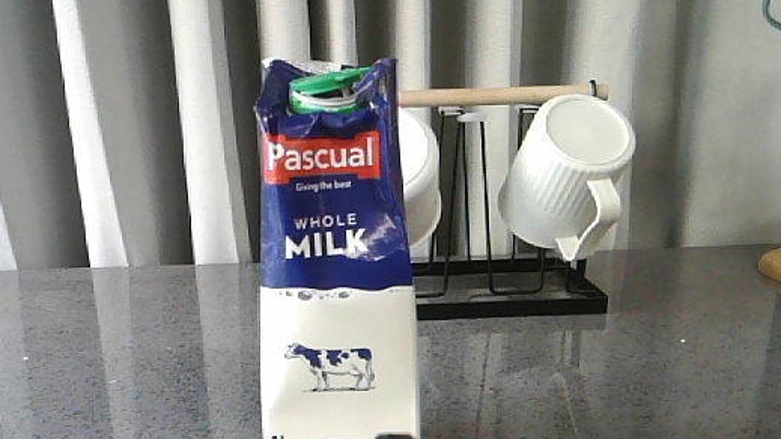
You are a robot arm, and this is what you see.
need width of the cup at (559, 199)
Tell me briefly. It's about 83 millimeters across.
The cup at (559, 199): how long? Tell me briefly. Maybe 117 millimeters.
